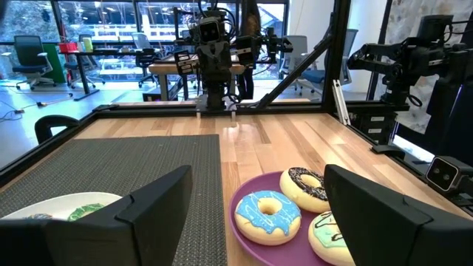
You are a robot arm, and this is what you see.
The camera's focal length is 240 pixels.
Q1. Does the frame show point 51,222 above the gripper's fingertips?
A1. No

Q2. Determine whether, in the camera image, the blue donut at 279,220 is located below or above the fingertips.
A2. Below

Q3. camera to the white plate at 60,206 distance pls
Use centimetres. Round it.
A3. Approximately 33 centimetres

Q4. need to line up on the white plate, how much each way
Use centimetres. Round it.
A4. Left 26 centimetres and down 15 centimetres

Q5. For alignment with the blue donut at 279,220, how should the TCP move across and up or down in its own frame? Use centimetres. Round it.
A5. Right 4 centimetres and down 13 centimetres

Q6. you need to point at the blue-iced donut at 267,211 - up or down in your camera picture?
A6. Down

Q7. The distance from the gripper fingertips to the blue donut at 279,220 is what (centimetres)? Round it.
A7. Approximately 19 centimetres

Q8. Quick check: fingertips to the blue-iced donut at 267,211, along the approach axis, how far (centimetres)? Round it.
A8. Approximately 15 centimetres

